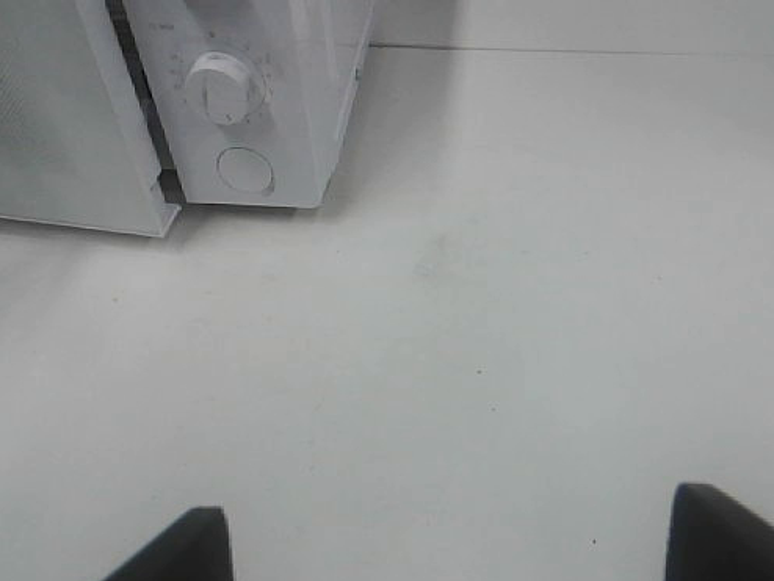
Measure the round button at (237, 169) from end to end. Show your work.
Physical size ≈ 3.4 cm
Opposite edges: (218, 169), (271, 169)
Size in the image = 271 − 218 = 53 px
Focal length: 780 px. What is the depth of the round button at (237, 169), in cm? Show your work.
Distance from the camera = focal length × physical size ÷ size in the image = 780 × 3.4 ÷ 53 = 50.0 cm
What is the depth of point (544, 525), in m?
0.381
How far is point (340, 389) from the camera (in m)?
0.435
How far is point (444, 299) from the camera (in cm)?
47.9
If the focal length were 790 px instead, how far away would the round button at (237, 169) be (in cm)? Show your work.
Distance from the camera = focal length × physical size ÷ size in the image = 790 × 3.4 ÷ 53 = 50.7 cm
